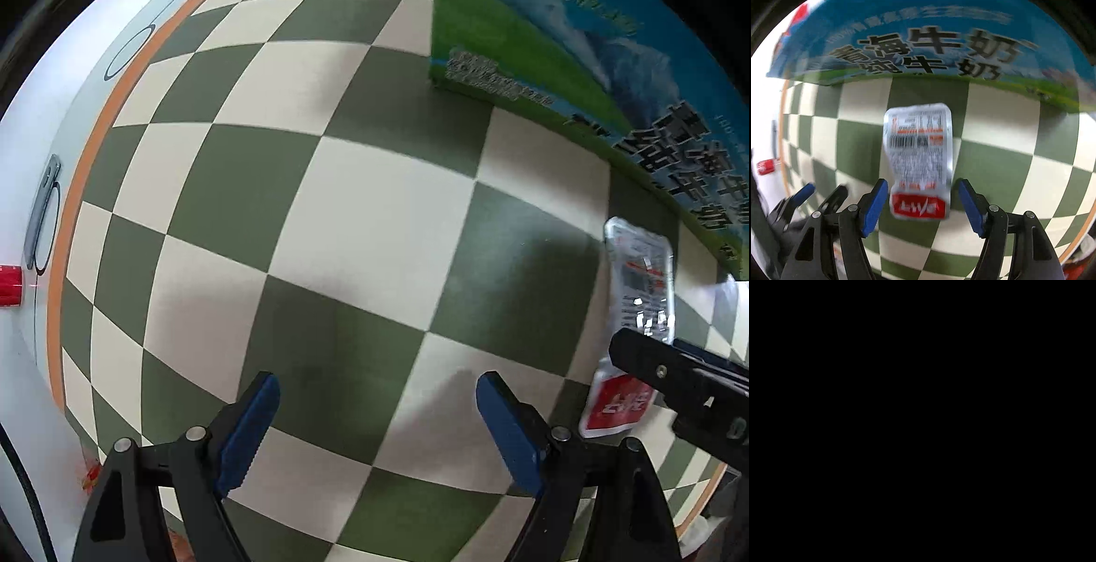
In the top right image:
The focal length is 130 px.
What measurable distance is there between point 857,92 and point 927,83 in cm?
9.4

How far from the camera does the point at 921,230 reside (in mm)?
148

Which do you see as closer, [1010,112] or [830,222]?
[830,222]

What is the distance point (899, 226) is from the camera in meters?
0.15

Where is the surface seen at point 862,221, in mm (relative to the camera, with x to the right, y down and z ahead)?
(-37, 49, 64)

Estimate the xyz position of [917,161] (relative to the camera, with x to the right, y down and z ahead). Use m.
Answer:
(-0.007, 0.021, 0.132)

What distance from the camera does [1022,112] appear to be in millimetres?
105

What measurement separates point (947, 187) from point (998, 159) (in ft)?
0.19

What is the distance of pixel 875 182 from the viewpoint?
0.16 metres

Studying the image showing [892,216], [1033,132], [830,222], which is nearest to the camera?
[830,222]

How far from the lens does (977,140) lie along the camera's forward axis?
12.1cm

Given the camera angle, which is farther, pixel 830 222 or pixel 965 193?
pixel 965 193

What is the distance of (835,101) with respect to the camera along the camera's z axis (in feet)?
0.55

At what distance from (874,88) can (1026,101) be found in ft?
0.56

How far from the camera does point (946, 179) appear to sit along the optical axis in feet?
0.42

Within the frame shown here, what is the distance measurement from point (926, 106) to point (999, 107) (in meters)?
0.07

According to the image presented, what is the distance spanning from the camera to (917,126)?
0.431 ft

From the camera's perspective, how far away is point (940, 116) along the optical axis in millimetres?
126

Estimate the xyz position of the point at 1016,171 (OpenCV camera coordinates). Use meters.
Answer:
(0.097, 0.032, 0.114)

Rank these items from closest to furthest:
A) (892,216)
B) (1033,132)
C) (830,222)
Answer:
(830,222)
(1033,132)
(892,216)

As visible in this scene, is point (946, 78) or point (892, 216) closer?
point (946, 78)

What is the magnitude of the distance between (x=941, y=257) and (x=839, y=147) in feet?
0.75

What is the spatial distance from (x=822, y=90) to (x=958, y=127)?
9.19 inches
